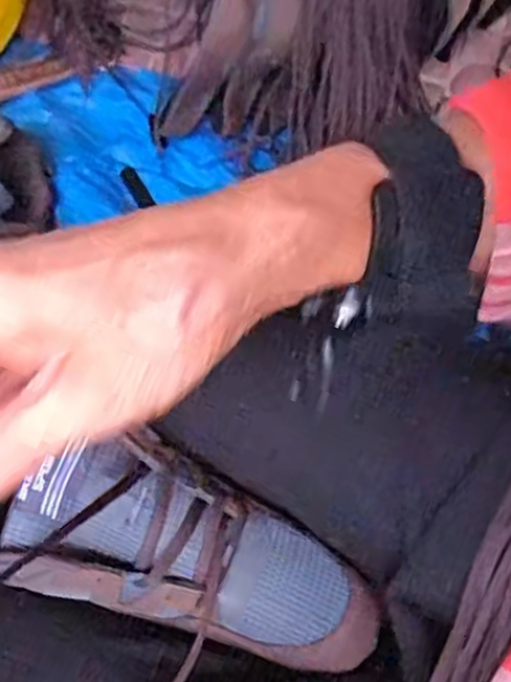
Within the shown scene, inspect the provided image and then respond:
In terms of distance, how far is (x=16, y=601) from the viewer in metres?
0.378

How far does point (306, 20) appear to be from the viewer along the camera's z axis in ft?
2.634

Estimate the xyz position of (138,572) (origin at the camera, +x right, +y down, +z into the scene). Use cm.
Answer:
(-5.6, 11.2, 36.5)

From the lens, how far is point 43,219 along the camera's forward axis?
2.791 feet

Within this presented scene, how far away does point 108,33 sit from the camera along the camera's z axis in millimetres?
927

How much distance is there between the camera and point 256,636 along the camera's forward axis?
380 mm

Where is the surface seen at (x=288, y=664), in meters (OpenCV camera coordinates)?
(0.017, 0.165, 0.380)

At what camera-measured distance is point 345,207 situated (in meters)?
0.225

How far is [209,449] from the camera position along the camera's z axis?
0.413 metres

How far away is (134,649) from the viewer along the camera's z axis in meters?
0.380

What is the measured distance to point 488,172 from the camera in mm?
240

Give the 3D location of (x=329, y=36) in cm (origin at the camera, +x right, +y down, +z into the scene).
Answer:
(6.9, -27.7, 79.8)
